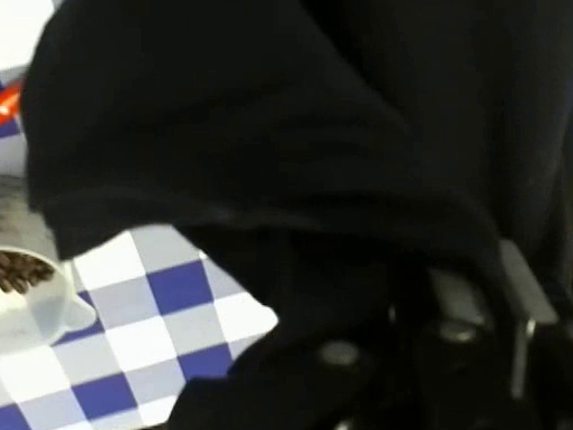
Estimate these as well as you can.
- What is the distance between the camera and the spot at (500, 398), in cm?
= 10.4
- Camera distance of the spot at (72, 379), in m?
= 0.604
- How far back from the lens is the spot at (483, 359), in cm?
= 12.0
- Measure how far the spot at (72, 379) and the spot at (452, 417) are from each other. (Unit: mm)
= 543
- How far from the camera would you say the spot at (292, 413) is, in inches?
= 4.2
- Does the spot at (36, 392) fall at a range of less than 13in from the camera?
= Nope.
